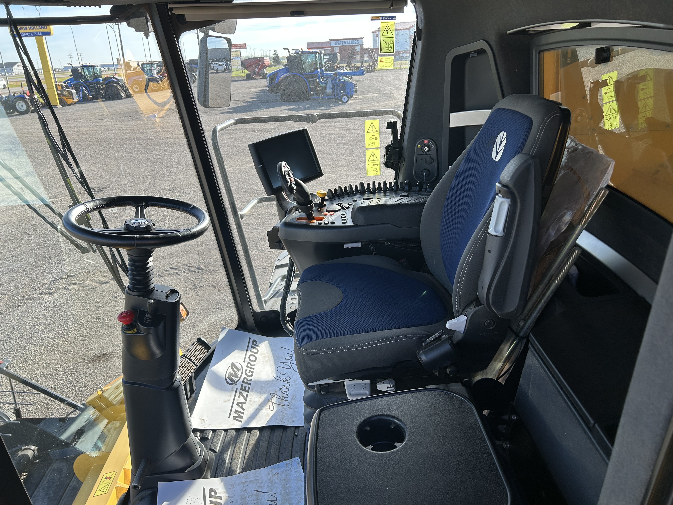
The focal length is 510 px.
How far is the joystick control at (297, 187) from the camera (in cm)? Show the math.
Endpoints: (277, 165), (313, 210)
Real size ≈ 20.1 cm
Apparent size = √((313 − 277)² + (210 − 165)²) = 58 px
Depth = focal length × real size / apparent size = 510 × 20.1 / 58 = 176.7 cm
